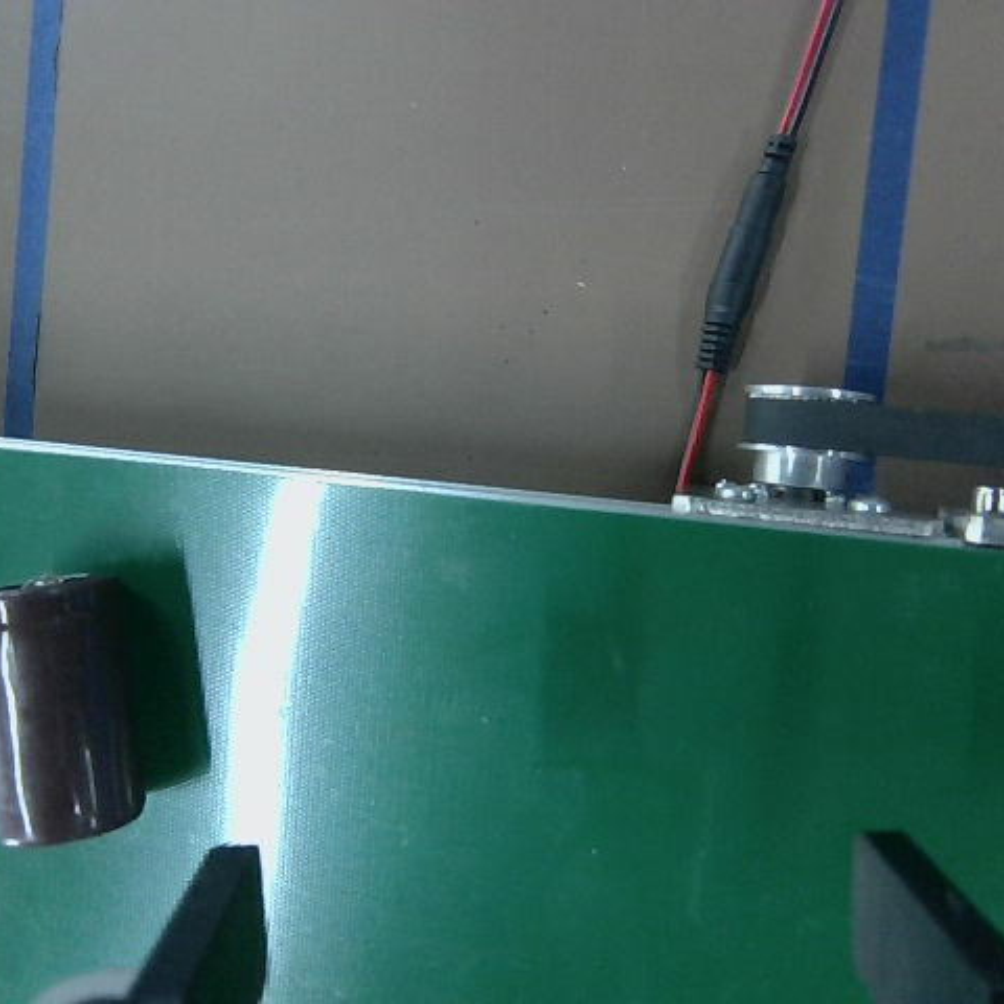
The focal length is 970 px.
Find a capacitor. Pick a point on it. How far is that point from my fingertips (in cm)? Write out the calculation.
Where the fingertips would meet: at (552, 859), depth: about 16.0 cm
Capacitor: at (44, 636), depth: about 20.5 cm
Forward = object depth - fingertip depth = 20.5 - 16.0 = 4.5 cm
Right of the fingertips: about -10.5 cm
Down from the fingertips: about -3.0 cm
Total distance = sqrt(forward^2 + right^2 + down^2) = sqrt(4.5^2 + (-10.5)^2 + (-3.0)^2) = 11.8 cm
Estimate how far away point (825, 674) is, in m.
0.19
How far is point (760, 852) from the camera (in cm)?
19.2
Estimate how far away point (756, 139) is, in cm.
24.5
